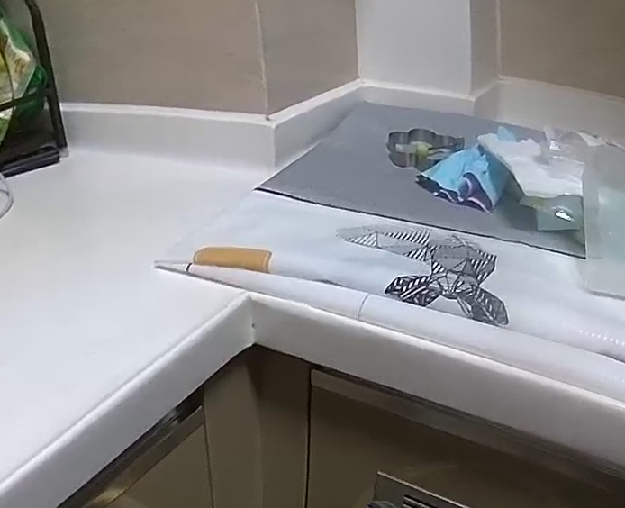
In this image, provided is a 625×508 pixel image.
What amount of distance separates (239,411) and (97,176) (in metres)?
0.35

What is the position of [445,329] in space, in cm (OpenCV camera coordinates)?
(8.0, 4.3, 40.4)

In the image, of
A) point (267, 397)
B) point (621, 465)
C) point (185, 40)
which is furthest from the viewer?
point (185, 40)

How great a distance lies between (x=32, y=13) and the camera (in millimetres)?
722

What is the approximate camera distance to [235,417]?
0.49 meters

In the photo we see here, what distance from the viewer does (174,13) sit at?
2.276ft

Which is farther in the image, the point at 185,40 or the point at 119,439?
the point at 185,40

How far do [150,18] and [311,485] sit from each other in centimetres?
51.1

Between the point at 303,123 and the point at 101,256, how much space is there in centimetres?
29.2

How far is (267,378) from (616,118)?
65.1cm

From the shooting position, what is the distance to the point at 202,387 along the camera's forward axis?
451 millimetres

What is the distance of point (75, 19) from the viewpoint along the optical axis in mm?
750

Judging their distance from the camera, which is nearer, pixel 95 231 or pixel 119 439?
pixel 119 439

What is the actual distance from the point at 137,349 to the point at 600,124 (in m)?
0.73

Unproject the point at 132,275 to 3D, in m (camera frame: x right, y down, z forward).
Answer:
(-0.134, 0.015, 0.499)

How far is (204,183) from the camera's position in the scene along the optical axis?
0.67 metres

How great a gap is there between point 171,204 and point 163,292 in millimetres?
166

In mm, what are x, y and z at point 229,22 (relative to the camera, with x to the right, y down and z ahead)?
(-76, -239, 670)

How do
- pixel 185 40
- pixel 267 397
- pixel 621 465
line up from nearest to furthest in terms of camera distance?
pixel 621 465, pixel 267 397, pixel 185 40

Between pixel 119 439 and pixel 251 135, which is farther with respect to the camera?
pixel 251 135

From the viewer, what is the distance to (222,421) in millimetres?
481

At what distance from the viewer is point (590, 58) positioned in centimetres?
92.3

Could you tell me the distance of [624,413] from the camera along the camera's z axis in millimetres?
344
